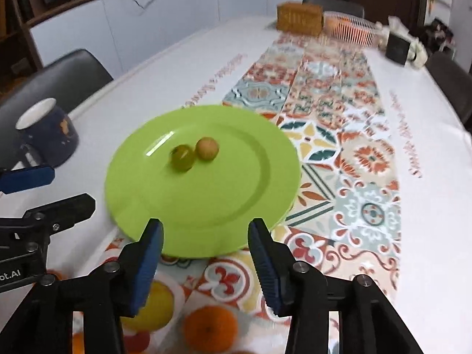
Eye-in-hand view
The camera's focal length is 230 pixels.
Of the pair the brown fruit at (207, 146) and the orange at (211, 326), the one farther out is the brown fruit.
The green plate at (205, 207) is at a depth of 22.7 cm.
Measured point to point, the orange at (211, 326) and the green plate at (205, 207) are 12.2 cm apart.
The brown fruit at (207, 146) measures 2.7 cm across.
